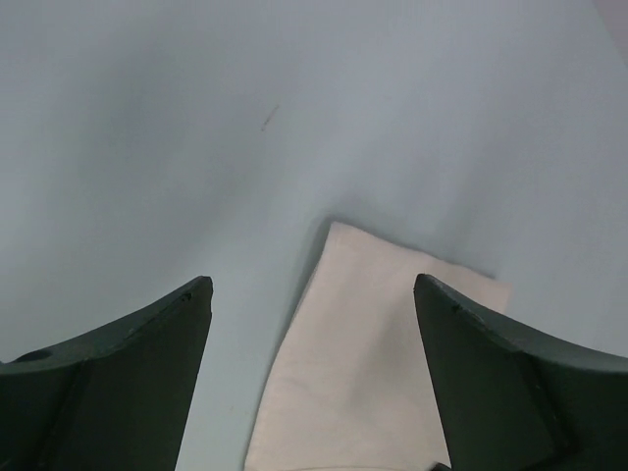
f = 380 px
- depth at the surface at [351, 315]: 0.363 m
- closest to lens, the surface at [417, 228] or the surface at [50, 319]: the surface at [50, 319]
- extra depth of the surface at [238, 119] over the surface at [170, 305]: 0.184 m
